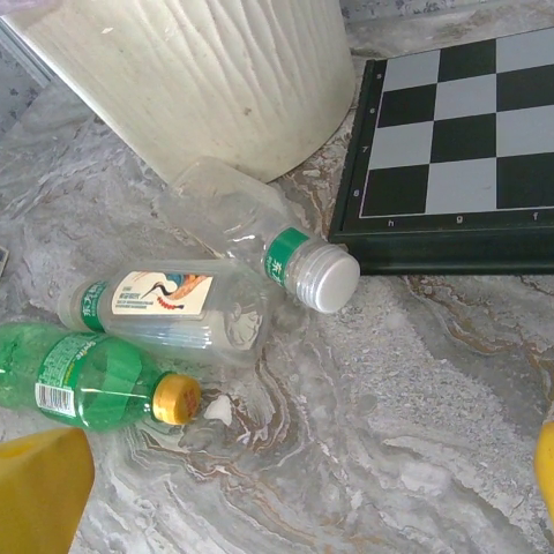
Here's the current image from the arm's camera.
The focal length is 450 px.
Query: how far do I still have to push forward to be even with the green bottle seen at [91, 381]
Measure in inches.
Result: 5.9 in
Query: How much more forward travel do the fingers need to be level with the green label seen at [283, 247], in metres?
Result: 0.193 m
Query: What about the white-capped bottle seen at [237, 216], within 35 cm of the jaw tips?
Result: Yes
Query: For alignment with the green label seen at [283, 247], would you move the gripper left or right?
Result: Left
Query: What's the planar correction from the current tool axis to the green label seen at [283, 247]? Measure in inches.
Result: 0.7 in left / 1.2 in down
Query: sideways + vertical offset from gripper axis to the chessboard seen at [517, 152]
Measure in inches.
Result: 4.9 in right / 1.0 in up
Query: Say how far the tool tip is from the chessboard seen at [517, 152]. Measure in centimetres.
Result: 23.9 cm
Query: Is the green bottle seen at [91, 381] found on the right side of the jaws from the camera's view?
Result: No
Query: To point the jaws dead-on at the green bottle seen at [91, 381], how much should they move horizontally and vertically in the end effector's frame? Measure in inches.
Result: 5.2 in left / 4.0 in down
